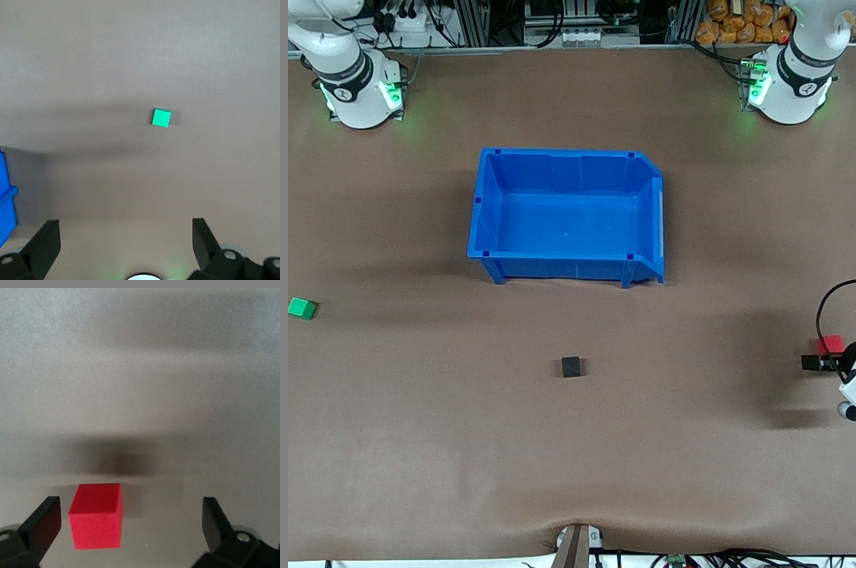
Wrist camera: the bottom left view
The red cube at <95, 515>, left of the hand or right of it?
left
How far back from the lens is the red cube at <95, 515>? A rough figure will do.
roughly 0.17 meters
